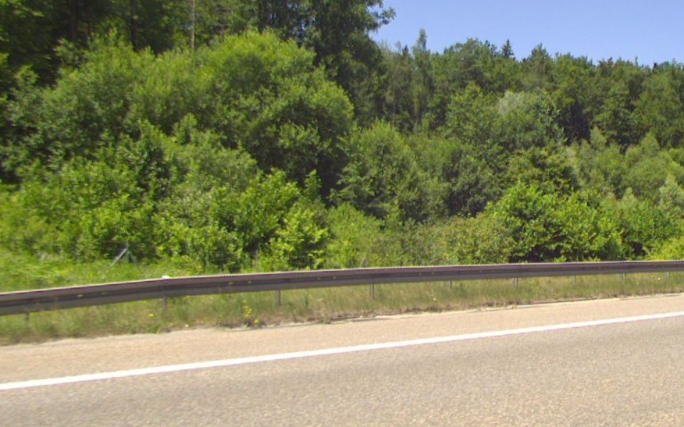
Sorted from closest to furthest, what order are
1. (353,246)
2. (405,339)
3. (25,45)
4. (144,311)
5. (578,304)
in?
(405,339)
(144,311)
(578,304)
(353,246)
(25,45)

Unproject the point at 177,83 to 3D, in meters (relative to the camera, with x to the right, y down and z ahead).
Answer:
(-8.36, -6.49, 42.32)

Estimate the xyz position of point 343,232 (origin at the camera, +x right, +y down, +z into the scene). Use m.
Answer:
(0.14, 0.75, 32.85)

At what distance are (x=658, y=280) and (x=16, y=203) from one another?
18648 mm

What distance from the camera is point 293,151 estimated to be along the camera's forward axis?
43206mm

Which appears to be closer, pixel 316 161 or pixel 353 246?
pixel 353 246

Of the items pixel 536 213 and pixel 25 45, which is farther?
pixel 25 45

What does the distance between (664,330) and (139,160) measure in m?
23.6

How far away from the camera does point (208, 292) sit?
12992 millimetres

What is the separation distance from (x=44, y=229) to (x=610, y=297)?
56.2 feet

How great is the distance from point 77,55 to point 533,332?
35780 millimetres

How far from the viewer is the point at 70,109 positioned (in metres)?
42.3

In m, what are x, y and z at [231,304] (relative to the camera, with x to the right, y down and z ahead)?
(-1.76, 1.44, 13.11)

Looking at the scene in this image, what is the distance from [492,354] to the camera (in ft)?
30.2

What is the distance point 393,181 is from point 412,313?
37385 millimetres

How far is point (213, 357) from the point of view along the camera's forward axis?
31.3 feet

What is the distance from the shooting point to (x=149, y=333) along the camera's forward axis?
1188cm

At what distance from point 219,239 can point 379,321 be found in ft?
47.6

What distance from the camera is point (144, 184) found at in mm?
31062

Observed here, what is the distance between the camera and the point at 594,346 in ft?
32.2

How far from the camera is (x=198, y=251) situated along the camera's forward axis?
26599 millimetres

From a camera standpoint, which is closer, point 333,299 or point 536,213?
point 333,299

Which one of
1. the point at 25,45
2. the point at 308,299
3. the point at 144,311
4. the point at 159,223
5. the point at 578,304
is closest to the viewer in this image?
the point at 144,311
